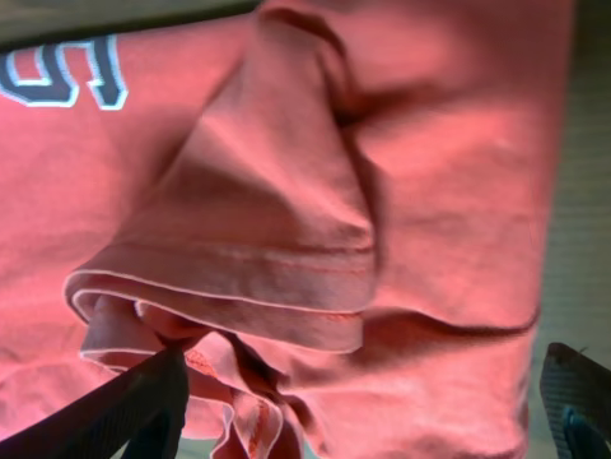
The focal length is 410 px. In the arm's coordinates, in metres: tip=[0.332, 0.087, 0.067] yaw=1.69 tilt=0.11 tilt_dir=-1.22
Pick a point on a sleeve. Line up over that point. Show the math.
Sleeve: pixel (340, 241)
Going straight down, the gripper lands at: (378, 263)
Error right in the image ≈ -0.012 m
Error up in the image ≈ 0.008 m
Image right, in the arm's axes = (cos(yaw), sin(yaw)) = (cos(1.69), sin(1.69)) = (-0.119, 0.993)
Image up, in the arm's axes = (-sin(yaw), cos(yaw)) = (-0.993, -0.119)
Move = error right * image right + error up * image up = -0.012 * (-0.119, 0.993) + 0.008 * (-0.993, -0.119) = (-0.007, -0.013) m
Goal = tip + move = (0.332, 0.087) + (-0.007, -0.013) = (0.325, 0.074) m
Distance to move = sqrt((-0.007)^2 + (-0.013)^2) = 0.015 m
Lined up already (within 0.02 m)? 0.015 < 0.02, so yes
